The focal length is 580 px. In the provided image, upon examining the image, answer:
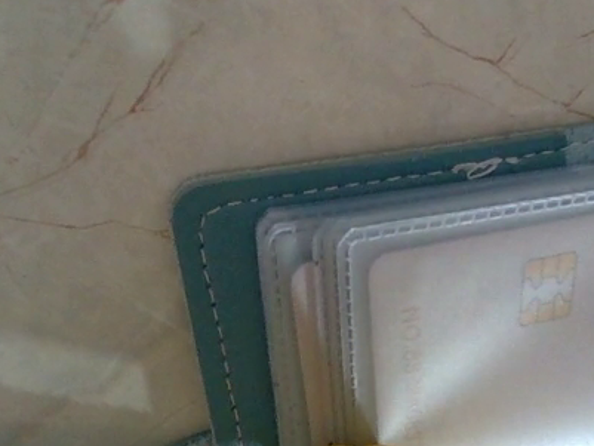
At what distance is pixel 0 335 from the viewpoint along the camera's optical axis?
0.079 meters

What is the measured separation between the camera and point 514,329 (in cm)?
8.5

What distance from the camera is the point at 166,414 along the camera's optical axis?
0.090 metres

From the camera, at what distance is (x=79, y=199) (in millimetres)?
75

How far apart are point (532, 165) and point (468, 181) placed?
0.011m

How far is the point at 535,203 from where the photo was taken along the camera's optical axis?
79mm

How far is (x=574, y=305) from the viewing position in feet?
0.280

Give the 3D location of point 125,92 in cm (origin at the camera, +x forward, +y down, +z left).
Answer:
(7.2, -1.5, 2.0)

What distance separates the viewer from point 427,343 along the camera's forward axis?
0.082 m

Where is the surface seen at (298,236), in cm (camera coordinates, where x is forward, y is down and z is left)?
(7.7, 0.2, 0.0)

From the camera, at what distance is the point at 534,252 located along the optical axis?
81 mm

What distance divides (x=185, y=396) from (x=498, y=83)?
0.066 meters

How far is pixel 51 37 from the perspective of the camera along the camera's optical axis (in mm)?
68

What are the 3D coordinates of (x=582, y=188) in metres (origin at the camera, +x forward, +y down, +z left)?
(0.080, -0.005, -0.041)

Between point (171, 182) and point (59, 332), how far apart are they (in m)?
0.026

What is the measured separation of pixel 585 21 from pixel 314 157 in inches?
1.73

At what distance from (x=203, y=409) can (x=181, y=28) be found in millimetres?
56

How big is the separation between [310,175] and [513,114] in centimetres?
3.2
